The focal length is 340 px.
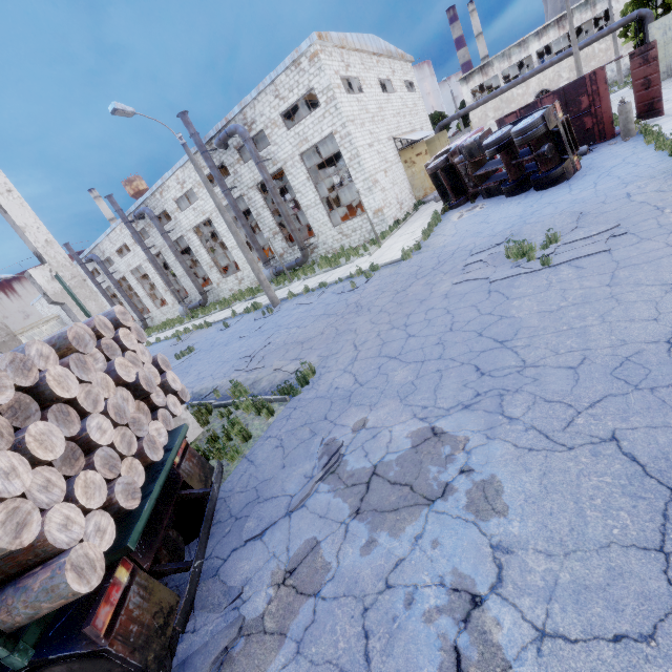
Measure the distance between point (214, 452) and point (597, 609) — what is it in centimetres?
632

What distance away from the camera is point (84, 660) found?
285 centimetres

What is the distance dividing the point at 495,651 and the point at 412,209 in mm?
25738

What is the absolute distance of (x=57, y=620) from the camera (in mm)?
2977

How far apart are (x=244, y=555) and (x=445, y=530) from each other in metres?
2.71

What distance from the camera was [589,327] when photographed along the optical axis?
529 cm

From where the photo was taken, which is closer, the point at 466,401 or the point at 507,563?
the point at 507,563

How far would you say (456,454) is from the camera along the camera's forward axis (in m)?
4.35

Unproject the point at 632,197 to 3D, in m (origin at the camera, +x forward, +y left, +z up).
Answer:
(8.90, -7.86, 3.66)

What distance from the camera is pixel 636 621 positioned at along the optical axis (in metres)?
2.38

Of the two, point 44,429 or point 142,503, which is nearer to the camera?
point 44,429

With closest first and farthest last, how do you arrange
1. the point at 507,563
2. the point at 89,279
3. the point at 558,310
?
the point at 507,563
the point at 558,310
the point at 89,279

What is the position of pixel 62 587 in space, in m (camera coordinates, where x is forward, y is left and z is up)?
(2.30, 1.87, -1.72)

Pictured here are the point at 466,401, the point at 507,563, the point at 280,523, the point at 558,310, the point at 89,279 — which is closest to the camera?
the point at 507,563

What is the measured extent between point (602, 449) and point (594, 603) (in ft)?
5.03

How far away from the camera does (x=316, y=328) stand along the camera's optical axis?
11.6 m

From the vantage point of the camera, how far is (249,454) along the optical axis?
6.61m

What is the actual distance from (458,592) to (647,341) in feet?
13.4

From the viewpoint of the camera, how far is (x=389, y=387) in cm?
638

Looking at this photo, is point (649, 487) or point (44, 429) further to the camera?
point (649, 487)

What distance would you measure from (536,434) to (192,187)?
30621 mm

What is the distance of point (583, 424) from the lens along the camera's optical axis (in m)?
3.89

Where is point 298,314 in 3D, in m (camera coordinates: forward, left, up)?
(14.45, 1.60, 0.93)
